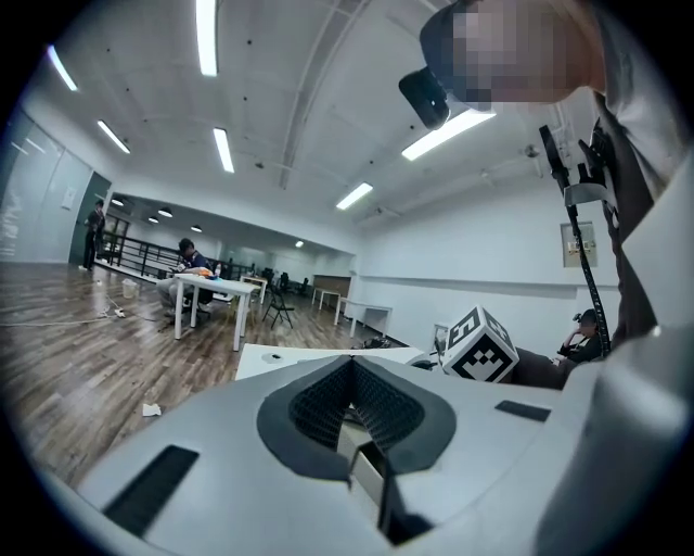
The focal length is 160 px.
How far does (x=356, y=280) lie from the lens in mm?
5163

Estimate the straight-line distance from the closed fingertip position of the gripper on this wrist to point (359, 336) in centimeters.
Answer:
359.7

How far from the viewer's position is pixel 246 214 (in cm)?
368.5

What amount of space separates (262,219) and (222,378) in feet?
12.63

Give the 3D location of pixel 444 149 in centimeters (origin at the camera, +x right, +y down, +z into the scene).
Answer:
(143.6, -192.9, 193.1)

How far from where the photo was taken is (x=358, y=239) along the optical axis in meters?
5.18

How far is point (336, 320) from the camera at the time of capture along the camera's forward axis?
405.4 cm

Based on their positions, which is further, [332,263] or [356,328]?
[332,263]

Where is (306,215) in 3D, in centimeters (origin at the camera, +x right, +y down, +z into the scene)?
(-123.3, -170.1, 441.2)

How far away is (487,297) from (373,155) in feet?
9.90

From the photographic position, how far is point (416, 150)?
5.427 feet

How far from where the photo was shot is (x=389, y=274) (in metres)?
3.93

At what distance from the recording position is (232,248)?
15.736 feet

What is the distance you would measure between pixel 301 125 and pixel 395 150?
1.59 m

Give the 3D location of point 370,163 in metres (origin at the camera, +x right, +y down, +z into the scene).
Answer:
(0.392, -2.159, 2.789)

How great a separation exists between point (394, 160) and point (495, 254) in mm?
2172

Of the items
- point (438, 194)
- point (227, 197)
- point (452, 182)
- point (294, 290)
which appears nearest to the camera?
point (452, 182)

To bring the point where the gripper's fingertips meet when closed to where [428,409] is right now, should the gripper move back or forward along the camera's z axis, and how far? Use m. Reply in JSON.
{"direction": "back", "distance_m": 0.060}

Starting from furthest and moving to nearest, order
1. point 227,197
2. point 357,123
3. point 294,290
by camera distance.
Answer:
point 294,290
point 227,197
point 357,123

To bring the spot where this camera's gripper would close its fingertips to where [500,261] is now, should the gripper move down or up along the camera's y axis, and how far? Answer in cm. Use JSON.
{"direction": "up", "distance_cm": 25.8}

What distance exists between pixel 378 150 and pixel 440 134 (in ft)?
4.46

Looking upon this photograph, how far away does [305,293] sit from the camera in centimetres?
607.5

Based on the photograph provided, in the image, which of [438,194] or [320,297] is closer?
[438,194]

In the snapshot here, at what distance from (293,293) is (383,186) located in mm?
4674

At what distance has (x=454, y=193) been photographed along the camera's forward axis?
2.59m

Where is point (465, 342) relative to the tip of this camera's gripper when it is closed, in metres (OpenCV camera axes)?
(0.112, 0.016, 0.033)

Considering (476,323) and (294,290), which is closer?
(476,323)
